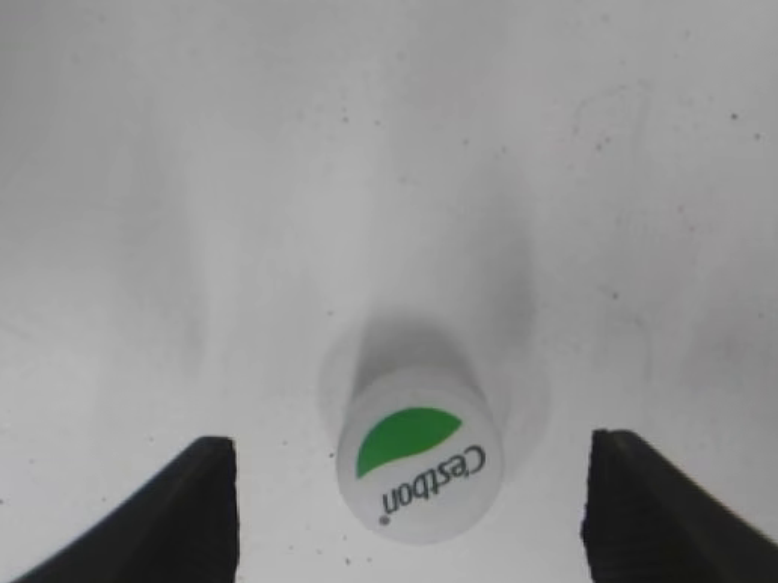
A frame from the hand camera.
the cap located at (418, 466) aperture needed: 2.9 cm
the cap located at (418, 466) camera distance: 13.0 cm
